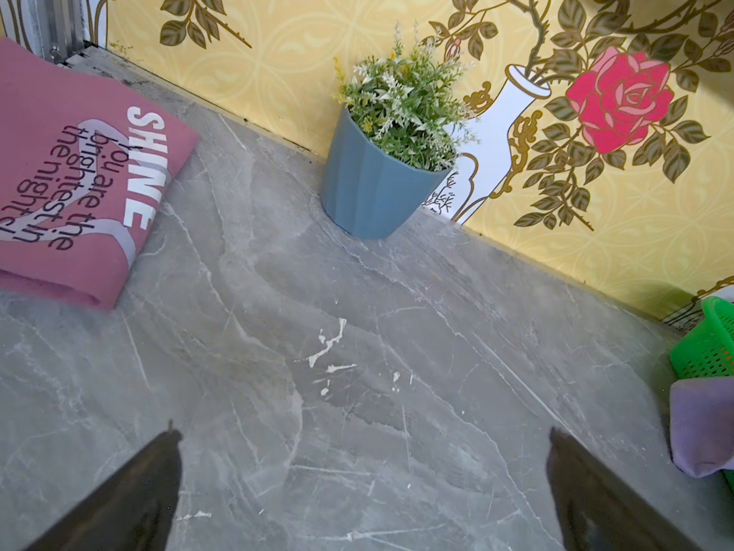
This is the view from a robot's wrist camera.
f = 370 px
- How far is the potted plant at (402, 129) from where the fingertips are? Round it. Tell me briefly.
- 32 cm, roughly.
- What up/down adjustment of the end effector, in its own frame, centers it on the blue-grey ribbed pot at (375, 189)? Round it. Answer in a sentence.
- Go 4 cm down.
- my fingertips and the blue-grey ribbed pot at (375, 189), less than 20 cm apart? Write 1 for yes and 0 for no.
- 0
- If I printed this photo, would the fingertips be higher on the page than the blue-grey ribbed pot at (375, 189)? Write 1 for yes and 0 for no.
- 0.
